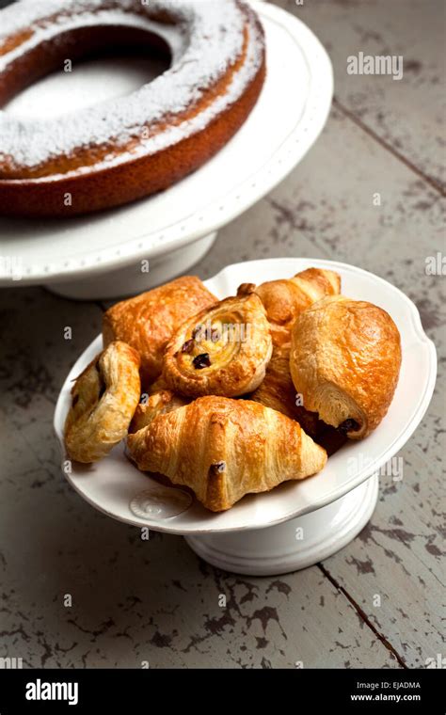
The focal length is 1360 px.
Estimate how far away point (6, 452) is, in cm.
90.2
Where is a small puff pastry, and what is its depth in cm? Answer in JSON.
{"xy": [225, 449], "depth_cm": 68.8}
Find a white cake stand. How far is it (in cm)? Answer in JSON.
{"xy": [289, 504], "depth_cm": 69.6}
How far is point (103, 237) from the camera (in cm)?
87.9
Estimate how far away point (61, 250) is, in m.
0.873
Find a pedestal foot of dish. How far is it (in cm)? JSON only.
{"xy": [291, 537], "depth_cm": 78.9}
